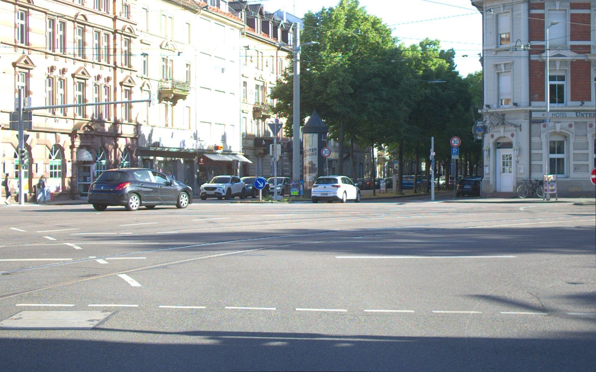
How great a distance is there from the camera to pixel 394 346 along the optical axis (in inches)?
350

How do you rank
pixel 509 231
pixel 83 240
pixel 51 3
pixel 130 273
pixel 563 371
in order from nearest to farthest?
pixel 563 371 < pixel 130 273 < pixel 83 240 < pixel 509 231 < pixel 51 3

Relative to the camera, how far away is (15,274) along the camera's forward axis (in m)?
14.2

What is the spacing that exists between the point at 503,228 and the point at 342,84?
42.3 m

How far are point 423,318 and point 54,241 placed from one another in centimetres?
1124

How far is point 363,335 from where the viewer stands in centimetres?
944

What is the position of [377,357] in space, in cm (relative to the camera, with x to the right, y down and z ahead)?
(64, 137, 837)

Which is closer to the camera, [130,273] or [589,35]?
[130,273]

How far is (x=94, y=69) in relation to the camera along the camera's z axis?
226 feet

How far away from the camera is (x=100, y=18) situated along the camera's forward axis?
2754 inches

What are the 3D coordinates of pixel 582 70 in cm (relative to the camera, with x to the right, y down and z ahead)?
(1547, -603, 5749)

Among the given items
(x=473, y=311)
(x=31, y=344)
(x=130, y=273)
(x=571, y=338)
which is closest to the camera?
(x=31, y=344)

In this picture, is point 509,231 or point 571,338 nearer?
point 571,338

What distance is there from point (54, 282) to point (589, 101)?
159 feet

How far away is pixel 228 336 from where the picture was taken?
9.21 metres

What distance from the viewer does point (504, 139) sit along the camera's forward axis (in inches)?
2333

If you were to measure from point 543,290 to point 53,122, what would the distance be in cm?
5411

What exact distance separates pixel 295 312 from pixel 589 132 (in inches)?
1949

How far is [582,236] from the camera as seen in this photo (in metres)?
22.2

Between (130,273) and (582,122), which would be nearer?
(130,273)

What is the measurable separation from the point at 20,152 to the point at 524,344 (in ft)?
178

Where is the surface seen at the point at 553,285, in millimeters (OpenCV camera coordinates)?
(3269, 1298, 13494)

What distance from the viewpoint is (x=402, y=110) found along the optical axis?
228 ft
